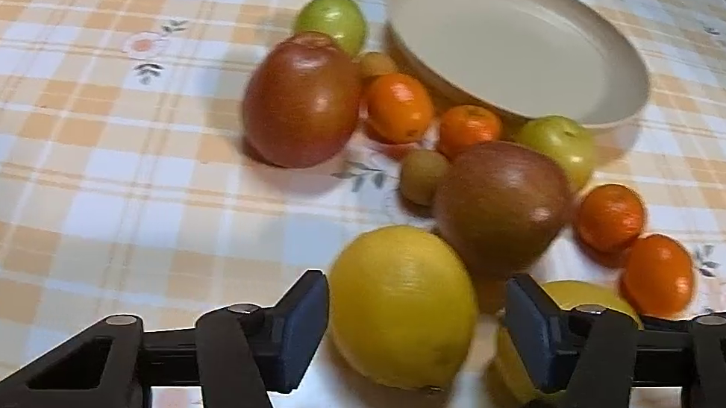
Q1. If the image is revealed gradually from the bottom up, which of the dark red apple or the lemon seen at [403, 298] appears last?
A1. The dark red apple

Q2. Nudging the beige plate seen at [502, 39] so it sits nearer the image's vertical centre line means moving it which way, right or left?
A2. Left

Q3. To remove the beige plate seen at [502, 39] from the shot by discarding one half, left or right, which half goes?
A3. Right

Q4. A caption banner slides in from one edge of the photo. From which edge, bottom or top, must it come to cover the lemon before the dark red apple?
A4. Bottom

